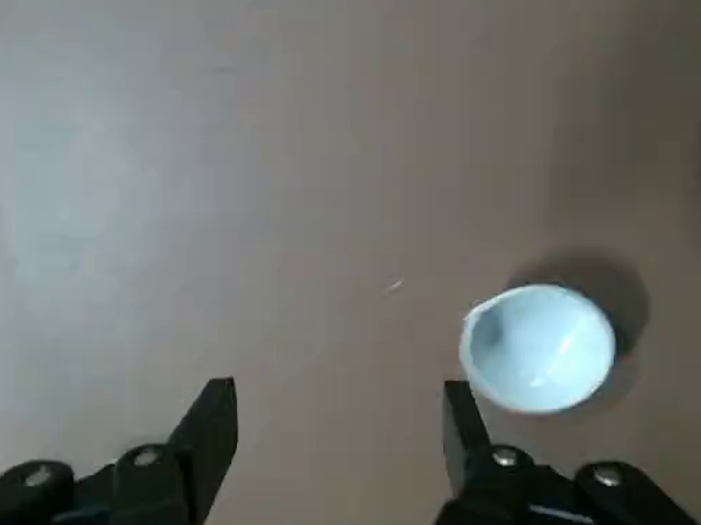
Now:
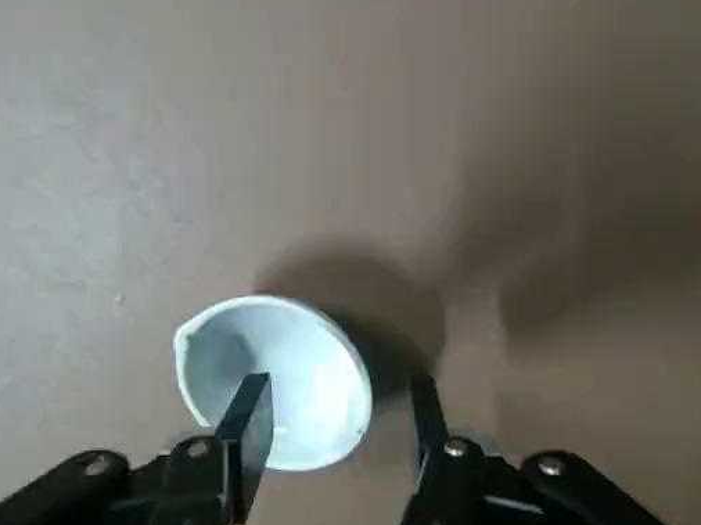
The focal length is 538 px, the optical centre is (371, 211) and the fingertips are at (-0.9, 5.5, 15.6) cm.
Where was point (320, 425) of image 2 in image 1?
[572, 374]
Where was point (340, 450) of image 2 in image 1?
[586, 392]
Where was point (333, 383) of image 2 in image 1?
[581, 342]
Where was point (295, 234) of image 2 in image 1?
[545, 246]
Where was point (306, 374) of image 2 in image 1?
[559, 338]
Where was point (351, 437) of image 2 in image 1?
[595, 381]
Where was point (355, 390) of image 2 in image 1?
[601, 346]
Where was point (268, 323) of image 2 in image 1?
[533, 303]
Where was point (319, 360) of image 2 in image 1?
[570, 327]
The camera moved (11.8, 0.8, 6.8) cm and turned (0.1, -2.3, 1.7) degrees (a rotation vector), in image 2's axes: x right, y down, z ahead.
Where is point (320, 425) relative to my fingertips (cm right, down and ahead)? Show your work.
In image 1: (572, 374)
Lens distortion: small
With the camera's turn undone = (572, 374) rotated by (-0.1, 2.3, -1.7) degrees = (602, 371)
Disparity in x = 602 − 320 = 282 px
Pixels from centre = 602 − 371 = 231 px
Depth = (focal length × move right − pixels from centre × move ahead) ÷ disparity = (538 × 11.8 − 231 × 6.8) ÷ 282 = (6348.4 − 1570.8) ÷ 282 = 4777.6 ÷ 282 = 16.9 cm
Right of the camera = (x − centre x) × depth ÷ focal length = (320 − 371) × 16.9 ÷ 538 = -1.6 cm
Down from the camera = (y − centre y) × depth ÷ focal length = (425 − 211) × 16.9 ÷ 538 = 6.7 cm
Offset = (right, down, depth) − fingertips = (-1.6, 6.7, 16.9) − (-0.9, 5.5, 15.6) = (-0.7, 1.2, 1.3) cm
Is that point where the fingertips would close? maybe
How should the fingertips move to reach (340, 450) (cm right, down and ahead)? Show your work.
In image 1: (586, 392)
Lens distortion: small
With the camera's turn undone = (586, 392) rotated by (-0.1, 2.3, -1.7) degrees = (617, 389)
Disparity in x = 617 − 340 = 277 px
Pixels from centre = 617 − 371 = 246 px
Depth = (focal length × move right − pixels from centre × move ahead) ÷ disparity = (538 × 11.8 − 246 × 6.8) ÷ 277 = (6348.4 − 1672.8) ÷ 277 = 4675.6 ÷ 277 = 16.9 cm
Right of the camera = (x − centre x) × depth ÷ focal length = (340 − 371) × 16.9 ÷ 538 = -1.0 cm
Down from the camera = (y − centre y) × depth ÷ focal length = (450 − 211) × 16.9 ÷ 538 = 7.5 cm
Offset = (right, down, depth) − fingertips = (-1.0, 7.5, 16.9) − (-0.9, 5.5, 15.6) = (-0.1, 2.0, 1.3) cm
Is that point where the fingertips would close? no
